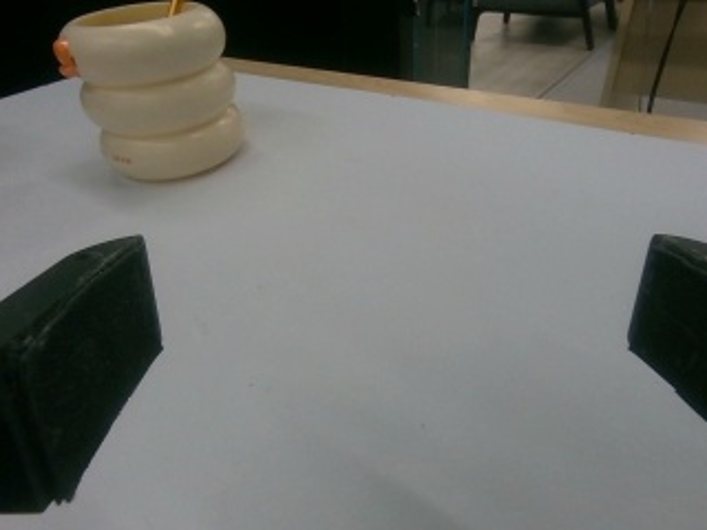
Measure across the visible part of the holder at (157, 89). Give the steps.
Physical span: about 9.7 cm
Edges: (83, 107), (232, 75)
Span in the image = sqrt((232 - 83)^2 + (107 - 75)^2) = 152 px
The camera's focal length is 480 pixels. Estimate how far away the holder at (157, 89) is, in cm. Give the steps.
Depth = focal length * physical span / span in the image = 480 * 9.7 / 152 = 30.6 cm
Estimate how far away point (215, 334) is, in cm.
21.0
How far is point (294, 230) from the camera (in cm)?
27.2
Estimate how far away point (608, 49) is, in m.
2.918
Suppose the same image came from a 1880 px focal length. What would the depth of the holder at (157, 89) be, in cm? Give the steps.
Depth = focal length * physical span / span in the image = 1880 * 9.7 / 152 = 120.0 cm
